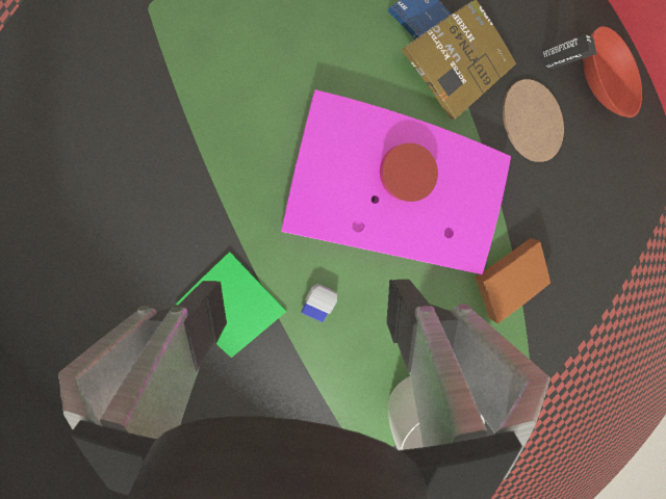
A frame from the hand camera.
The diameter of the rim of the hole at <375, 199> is 0.008 metres.
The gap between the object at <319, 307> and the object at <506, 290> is 0.153 metres.
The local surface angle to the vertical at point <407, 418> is 1 degree.
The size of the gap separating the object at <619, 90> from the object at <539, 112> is 0.066 metres.
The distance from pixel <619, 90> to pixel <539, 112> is 0.193 metres.
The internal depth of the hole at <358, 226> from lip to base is 0.004 metres.
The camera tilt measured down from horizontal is 76 degrees.
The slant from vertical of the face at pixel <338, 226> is 90 degrees.
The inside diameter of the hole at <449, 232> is 0.011 metres.
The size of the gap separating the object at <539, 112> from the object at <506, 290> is 0.090 metres.
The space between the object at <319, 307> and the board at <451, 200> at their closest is 0.043 metres.
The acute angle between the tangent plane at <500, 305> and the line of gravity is 90 degrees.
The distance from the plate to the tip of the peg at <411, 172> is 0.011 metres.
